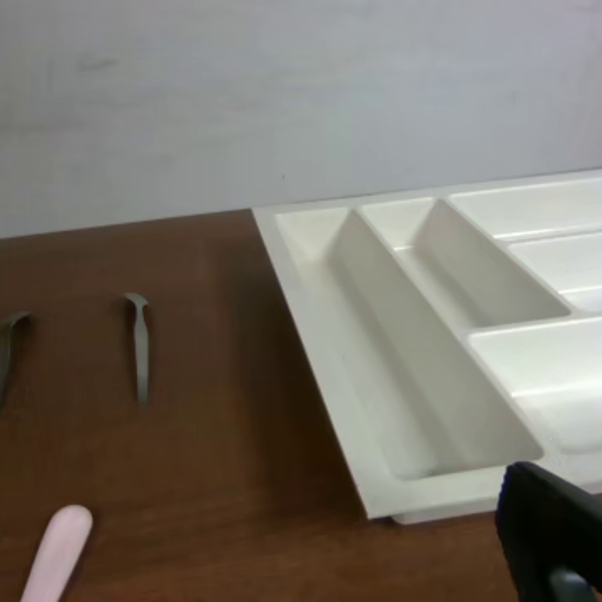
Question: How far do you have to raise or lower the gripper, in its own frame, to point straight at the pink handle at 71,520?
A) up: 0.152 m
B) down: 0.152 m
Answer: B) down: 0.152 m

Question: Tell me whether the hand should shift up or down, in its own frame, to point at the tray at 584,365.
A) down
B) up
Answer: A) down

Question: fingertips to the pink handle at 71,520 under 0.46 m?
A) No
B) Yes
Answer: B) Yes

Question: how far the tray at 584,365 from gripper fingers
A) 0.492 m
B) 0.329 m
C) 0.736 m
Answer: B) 0.329 m

